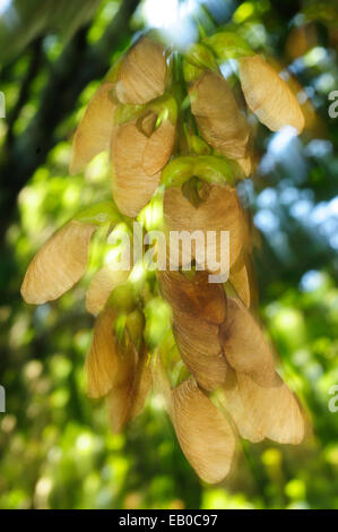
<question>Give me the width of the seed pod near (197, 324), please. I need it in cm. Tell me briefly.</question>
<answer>Roughly 1.4 centimeters.</answer>
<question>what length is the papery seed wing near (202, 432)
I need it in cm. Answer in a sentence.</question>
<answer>It comes to about 3.0 centimeters.</answer>
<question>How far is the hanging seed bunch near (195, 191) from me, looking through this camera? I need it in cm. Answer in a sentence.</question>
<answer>The hanging seed bunch near (195, 191) sits about 27.1 centimeters away.</answer>
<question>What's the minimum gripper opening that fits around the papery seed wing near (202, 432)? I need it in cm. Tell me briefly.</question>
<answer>Probably around 1.5 centimeters.</answer>
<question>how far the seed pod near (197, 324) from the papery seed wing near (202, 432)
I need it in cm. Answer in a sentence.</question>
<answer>The distance is about 3.2 centimeters.</answer>
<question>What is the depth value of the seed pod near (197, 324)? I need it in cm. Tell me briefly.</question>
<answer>Estimated at 26.4 centimeters.</answer>
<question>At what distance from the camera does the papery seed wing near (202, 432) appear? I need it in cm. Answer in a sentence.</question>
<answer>It's about 27.2 centimeters away.</answer>
